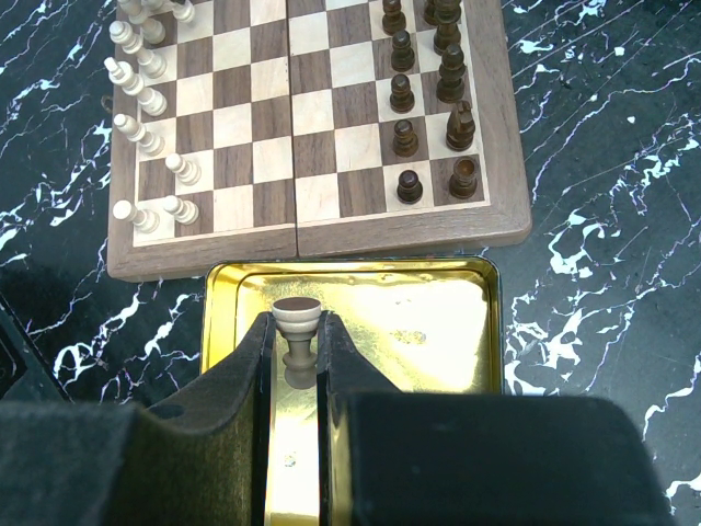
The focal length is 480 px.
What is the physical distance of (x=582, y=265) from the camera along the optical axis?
299 millimetres

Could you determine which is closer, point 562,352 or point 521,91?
point 562,352

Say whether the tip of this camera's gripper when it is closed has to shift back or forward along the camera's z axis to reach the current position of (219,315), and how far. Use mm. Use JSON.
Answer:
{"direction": "forward", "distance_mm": 145}

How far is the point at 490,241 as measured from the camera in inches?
11.63

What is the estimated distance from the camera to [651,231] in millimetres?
295

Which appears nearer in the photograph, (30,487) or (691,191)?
(30,487)

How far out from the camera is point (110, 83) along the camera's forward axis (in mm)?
392

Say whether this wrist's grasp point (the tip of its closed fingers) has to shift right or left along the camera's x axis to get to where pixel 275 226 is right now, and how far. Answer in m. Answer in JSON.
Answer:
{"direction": "left", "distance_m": 0.034}

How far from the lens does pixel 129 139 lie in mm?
316

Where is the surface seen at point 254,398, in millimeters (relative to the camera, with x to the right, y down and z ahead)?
(-17, 23, 81)

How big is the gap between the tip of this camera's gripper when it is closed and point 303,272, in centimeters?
15.1

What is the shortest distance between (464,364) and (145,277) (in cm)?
22.7

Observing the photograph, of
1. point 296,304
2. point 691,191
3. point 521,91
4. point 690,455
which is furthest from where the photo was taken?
point 521,91

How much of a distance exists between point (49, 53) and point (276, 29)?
0.750ft

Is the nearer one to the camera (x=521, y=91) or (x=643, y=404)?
(x=643, y=404)

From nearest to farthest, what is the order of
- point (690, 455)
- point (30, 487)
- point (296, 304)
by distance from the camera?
point (30, 487) → point (296, 304) → point (690, 455)

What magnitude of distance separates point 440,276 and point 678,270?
0.452 feet

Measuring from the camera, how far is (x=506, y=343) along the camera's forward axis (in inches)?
11.73

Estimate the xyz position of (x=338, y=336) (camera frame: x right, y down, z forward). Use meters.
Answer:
(-0.003, 0.019, 0.120)

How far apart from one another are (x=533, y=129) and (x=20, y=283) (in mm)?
408

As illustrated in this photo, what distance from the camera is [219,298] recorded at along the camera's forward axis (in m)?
0.29

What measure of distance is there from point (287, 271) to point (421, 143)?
11.7 cm

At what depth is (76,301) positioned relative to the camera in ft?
1.18

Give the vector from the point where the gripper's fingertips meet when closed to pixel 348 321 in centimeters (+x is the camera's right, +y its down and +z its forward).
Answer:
(1.4, 1.9, 16.4)

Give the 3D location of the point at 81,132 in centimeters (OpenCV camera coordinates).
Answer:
(-22.7, -11.1, 38.8)

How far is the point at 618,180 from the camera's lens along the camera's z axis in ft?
1.00

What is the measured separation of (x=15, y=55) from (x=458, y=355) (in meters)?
0.47
